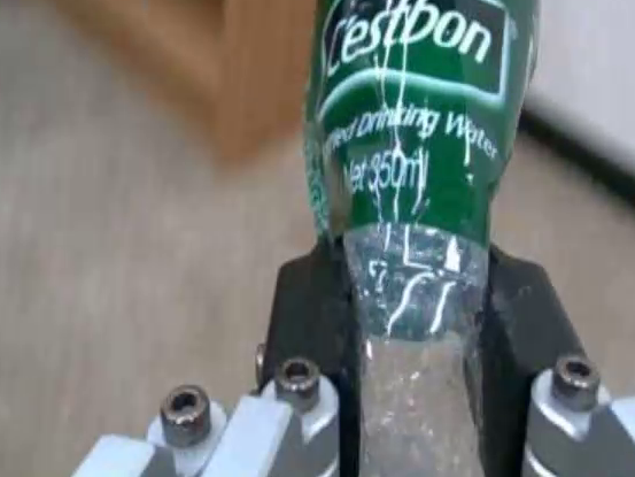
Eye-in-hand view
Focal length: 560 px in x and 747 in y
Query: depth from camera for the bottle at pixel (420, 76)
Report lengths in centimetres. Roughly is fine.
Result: around 11 centimetres
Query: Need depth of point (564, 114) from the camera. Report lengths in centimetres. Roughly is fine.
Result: around 75 centimetres
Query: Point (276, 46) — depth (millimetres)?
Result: around 610 millimetres
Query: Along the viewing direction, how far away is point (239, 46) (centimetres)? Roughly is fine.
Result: around 57 centimetres
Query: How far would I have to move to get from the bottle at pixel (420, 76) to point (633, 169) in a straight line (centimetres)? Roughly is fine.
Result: around 72 centimetres
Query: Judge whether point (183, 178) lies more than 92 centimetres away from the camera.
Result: nope
